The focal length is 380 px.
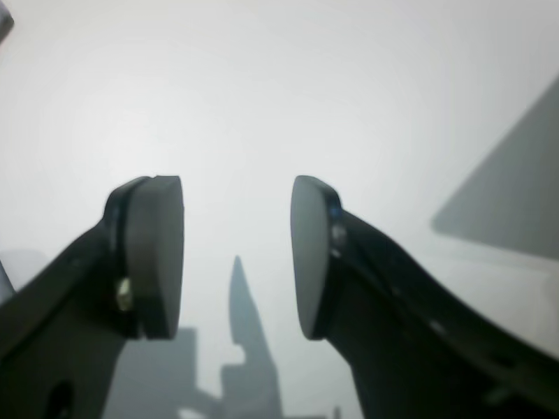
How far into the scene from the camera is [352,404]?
243mm

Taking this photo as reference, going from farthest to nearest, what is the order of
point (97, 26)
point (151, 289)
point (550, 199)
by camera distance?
point (550, 199)
point (97, 26)
point (151, 289)

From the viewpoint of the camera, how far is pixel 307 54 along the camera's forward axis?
0.242 m

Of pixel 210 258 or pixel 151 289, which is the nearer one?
pixel 151 289

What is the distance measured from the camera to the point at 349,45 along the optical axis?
251 mm

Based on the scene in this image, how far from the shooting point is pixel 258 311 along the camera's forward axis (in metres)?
0.224

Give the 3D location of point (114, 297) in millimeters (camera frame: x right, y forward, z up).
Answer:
(-36, 80, -19)

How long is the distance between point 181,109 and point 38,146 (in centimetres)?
7.6

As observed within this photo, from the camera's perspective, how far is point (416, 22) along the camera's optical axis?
0.880 ft

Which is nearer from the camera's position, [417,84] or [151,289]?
[151,289]

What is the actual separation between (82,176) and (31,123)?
0.035 m

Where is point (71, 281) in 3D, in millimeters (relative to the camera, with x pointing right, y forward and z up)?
(-38, 68, -13)

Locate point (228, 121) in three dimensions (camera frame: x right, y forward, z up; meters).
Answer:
(-0.030, 0.223, 0.051)

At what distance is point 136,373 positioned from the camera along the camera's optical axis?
0.200 m

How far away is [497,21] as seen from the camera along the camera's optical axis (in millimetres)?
291

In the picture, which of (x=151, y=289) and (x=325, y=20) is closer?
(x=151, y=289)

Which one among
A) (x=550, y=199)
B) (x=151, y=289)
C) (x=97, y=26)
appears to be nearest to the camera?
(x=151, y=289)

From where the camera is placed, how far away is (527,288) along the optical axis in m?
0.282

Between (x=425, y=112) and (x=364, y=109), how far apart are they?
0.153 feet

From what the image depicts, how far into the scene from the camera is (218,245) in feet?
0.715

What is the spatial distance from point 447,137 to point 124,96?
0.209 metres

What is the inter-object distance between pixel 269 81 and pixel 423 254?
15.0cm

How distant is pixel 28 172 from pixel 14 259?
44mm
